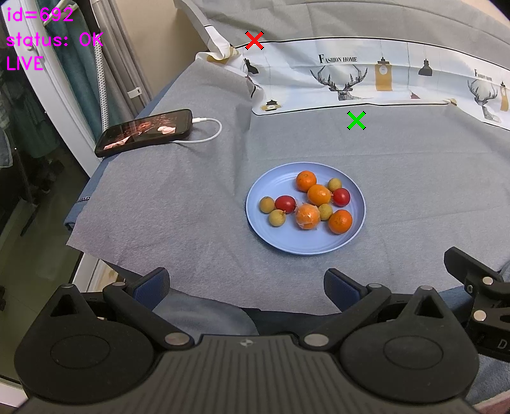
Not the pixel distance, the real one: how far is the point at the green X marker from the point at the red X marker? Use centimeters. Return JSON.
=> {"estimate_cm": 38.8}
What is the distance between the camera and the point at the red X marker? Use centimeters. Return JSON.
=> {"estimate_cm": 57.7}
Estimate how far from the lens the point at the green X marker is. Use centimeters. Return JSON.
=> {"estimate_cm": 54.7}
